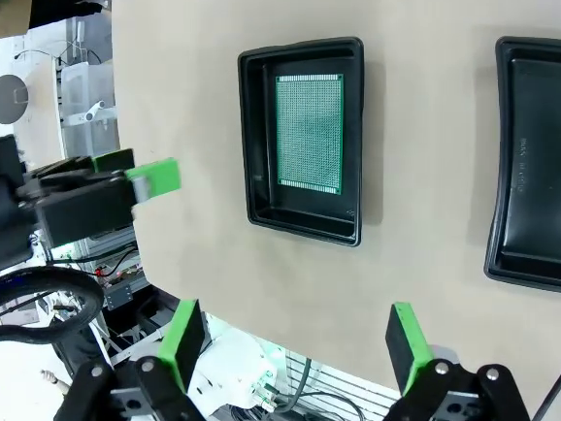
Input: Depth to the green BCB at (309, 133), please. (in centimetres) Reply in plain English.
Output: The green BCB at (309, 133) sits 35.1 centimetres from the camera.
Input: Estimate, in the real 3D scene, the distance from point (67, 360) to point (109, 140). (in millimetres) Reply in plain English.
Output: Point (67, 360) and point (109, 140) sit about 1155 millimetres from each other.
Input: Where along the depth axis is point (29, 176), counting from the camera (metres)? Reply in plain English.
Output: In camera coordinates, point (29, 176) has a depth of 0.209 metres.
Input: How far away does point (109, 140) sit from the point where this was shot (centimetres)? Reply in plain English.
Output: In camera coordinates, point (109, 140) has a depth of 164.9 centimetres.
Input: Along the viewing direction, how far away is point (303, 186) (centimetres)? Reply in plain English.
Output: Point (303, 186) is at a depth of 37.4 centimetres.
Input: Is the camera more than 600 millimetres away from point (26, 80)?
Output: Yep.
